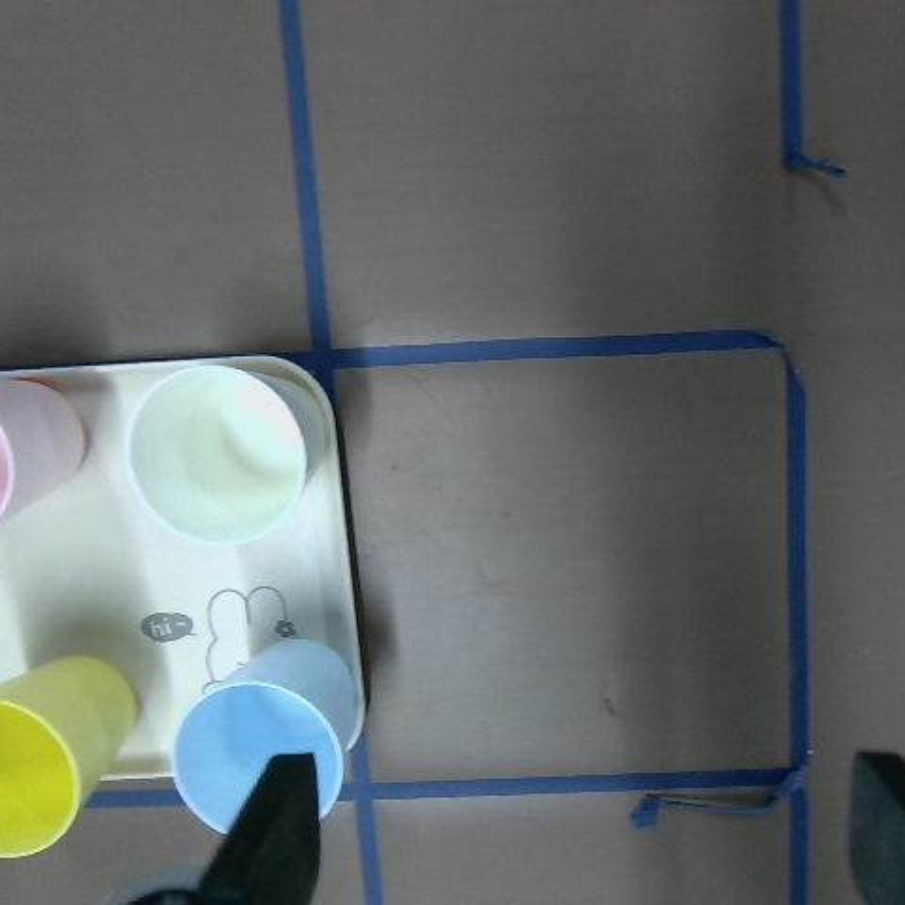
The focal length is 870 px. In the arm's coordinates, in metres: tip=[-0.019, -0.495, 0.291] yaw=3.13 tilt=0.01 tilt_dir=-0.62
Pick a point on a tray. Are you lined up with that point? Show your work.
Tray: pixel (78, 574)
Going straight down, the gripper lands at: (557, 504)
Offset right in the picture ~ -0.255 m
Offset up in the picture ~ -0.033 m
Picture right, in the arm's axes = (cos(yaw), sin(yaw)) = (cos(3.13), sin(3.13)) = (-1.000, 0.012)
Picture up, in the arm's axes = (-sin(yaw), cos(yaw)) = (-0.012, -1.000)
Move = offset right * picture right + offset up * picture up = -0.255 * (-1.000, 0.012) + (-0.033) * (-0.012, -1.000) = (0.255, 0.030) m
Goal = tip + move = (-0.019, -0.495) + (0.255, 0.030) = (0.236, -0.465) m
Length of the move = sqrt(0.255**2 + 0.030**2) = 0.257 m
Lined up (within 0.02 m)? 0.257 >= 0.02, so no
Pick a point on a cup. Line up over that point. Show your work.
Cup: pixel (12, 758)
Going straight down, the gripper lands at: (557, 504)
Offset right in the picture ~ -0.276 m
Offset up in the picture ~ -0.118 m
Picture right, in the arm's axes = (cos(yaw), sin(yaw)) = (cos(3.13), sin(3.13)) = (-1.000, 0.012)
Picture up, in the arm's axes = (-sin(yaw), cos(yaw)) = (-0.012, -1.000)
Move = offset right * picture right + offset up * picture up = -0.276 * (-1.000, 0.012) + (-0.118) * (-0.012, -1.000) = (0.277, 0.115) m
Goal = tip + move = (-0.019, -0.495) + (0.277, 0.115) = (0.258, -0.380) m
Length of the move = sqrt(0.277**2 + 0.115**2) = 0.300 m
Lined up before the move (within 0.02 m)? 0.300 >= 0.02, so no
